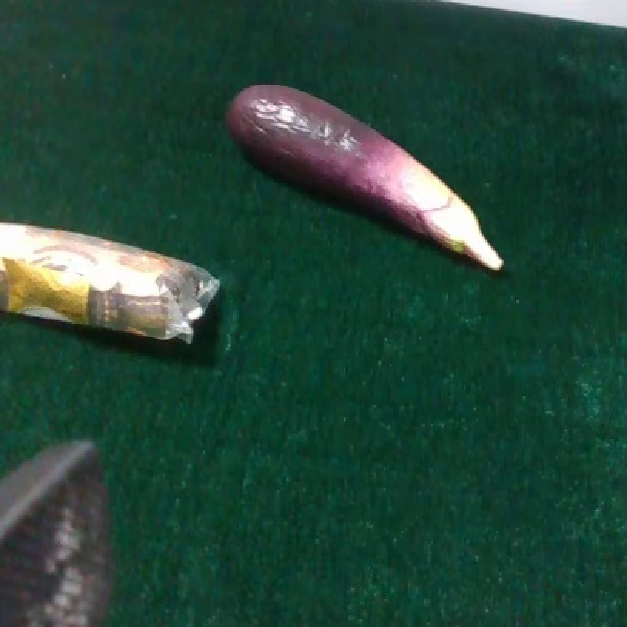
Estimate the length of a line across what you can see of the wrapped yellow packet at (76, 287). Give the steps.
True size: about 4.3 cm
Edges: (70, 322), (86, 234)
Size in the image = sqrt((86 - 70)^2 + (322 - 234)^2) = 89 px
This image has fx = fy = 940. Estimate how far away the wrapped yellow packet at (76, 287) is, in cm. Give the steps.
Depth = focal length * true size / size in the image = 940 * 4.3 / 89 = 45.4 cm
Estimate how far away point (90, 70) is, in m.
0.569
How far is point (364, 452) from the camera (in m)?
0.420
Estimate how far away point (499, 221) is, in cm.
52.8
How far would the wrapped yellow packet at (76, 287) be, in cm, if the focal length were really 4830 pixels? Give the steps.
Depth = focal length * true size / size in the image = 4830 * 4.3 / 89 = 233.4 cm
